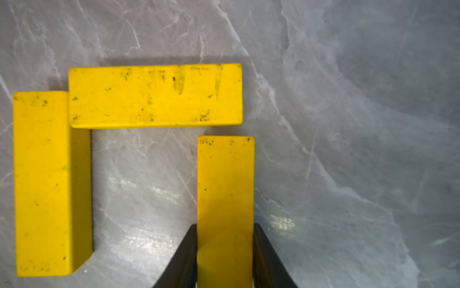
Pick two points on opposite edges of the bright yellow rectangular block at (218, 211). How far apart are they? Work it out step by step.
Real size ≈ 2.9 cm
Edge pixels: (197, 211), (253, 212)
Size in pixels = √((253 - 197)² + (212 - 211)²) = 56 px
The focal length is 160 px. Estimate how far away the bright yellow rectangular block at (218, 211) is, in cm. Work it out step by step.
Distance = focal length × real size / size in pixels = 160 × 2.9 / 56 = 8.3 cm
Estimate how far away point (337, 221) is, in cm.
9.8
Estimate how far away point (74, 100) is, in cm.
8.4
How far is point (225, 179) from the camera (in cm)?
8.3
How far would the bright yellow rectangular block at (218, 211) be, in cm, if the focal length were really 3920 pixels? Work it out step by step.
Distance = focal length × real size / size in pixels = 3920 × 2.9 / 56 = 203.0 cm
